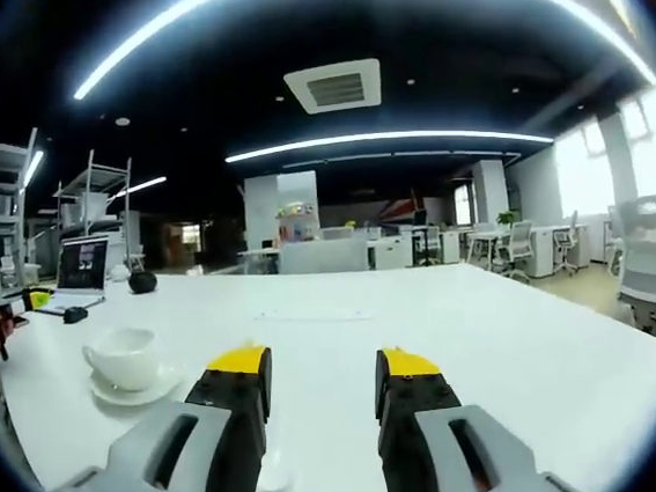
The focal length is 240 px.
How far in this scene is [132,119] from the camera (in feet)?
6.932

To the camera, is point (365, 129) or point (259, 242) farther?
point (259, 242)

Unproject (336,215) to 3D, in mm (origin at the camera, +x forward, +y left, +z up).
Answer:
(5136, -172, 634)

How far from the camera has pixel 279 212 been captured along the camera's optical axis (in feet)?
13.910

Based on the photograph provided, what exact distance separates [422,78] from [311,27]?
4.612 feet

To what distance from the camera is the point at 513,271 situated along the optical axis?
303.0 cm

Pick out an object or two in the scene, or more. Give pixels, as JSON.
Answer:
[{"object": "spoon", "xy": [273, 472]}]

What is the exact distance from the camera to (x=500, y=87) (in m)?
2.020

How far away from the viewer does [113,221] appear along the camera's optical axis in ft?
6.218

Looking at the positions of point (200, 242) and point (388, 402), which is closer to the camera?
point (388, 402)

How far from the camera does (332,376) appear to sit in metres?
0.290

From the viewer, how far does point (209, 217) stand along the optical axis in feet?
16.364

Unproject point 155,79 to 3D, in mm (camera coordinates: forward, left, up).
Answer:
(1596, 1779, 1700)

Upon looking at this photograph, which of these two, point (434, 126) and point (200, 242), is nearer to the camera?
point (434, 126)

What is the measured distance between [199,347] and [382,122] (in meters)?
3.681

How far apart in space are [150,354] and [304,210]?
13.348 ft

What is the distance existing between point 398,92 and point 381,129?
1049 mm

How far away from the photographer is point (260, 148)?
3.937m
